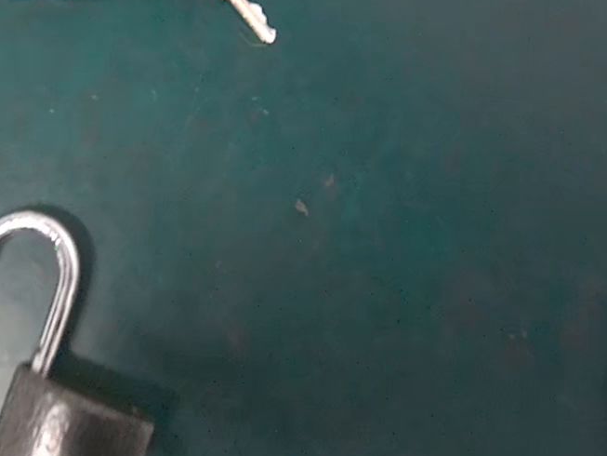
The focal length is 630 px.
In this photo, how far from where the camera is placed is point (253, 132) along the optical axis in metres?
0.148

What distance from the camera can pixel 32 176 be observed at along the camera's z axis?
13.6 cm

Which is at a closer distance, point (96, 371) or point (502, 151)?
point (96, 371)

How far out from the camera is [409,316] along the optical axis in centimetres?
15.3

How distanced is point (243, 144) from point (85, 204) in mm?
39

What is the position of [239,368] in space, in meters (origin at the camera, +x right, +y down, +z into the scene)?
(-0.016, 0.029, 0.145)

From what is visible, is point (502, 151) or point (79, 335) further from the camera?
point (502, 151)

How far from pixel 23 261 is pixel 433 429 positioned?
0.097 meters

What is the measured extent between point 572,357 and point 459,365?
24 millimetres

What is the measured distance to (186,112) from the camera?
14.5 cm

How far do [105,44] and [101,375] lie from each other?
73 millimetres

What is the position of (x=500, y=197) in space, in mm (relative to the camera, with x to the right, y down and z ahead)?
(41, -7, 159)

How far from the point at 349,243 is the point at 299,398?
0.034 meters

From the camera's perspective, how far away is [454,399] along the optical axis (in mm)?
155

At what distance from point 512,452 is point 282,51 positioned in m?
0.097

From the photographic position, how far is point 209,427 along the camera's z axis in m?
0.143

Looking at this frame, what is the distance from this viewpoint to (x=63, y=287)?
134 millimetres

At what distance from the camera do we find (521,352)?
15.8cm

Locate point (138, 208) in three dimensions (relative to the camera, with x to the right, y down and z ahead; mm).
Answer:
(-38, -4, 141)

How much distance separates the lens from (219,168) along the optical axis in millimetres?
146
